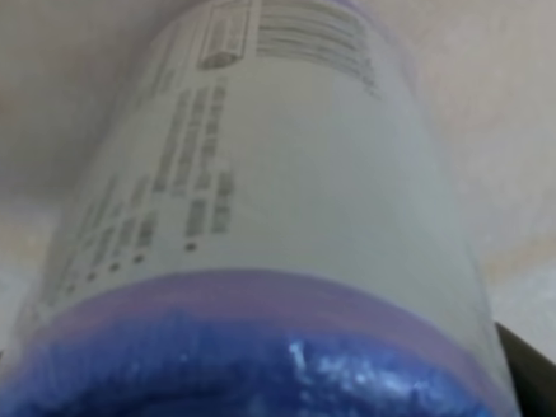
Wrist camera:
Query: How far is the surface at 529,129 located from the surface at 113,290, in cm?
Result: 14.8 cm
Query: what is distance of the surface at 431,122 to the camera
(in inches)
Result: 7.4 in
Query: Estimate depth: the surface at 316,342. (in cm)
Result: 6.5 cm
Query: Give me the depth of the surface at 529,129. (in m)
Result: 0.194 m
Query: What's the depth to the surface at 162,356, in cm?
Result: 6.5 cm
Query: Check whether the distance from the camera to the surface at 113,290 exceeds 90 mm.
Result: no
